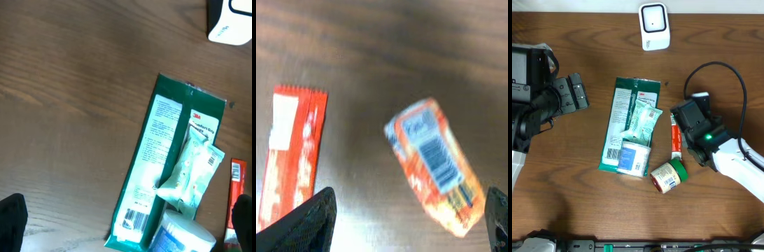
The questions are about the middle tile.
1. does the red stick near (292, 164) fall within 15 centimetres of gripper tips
yep
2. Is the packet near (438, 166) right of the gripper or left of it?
right
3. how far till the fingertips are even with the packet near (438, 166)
approximately 3.2 centimetres
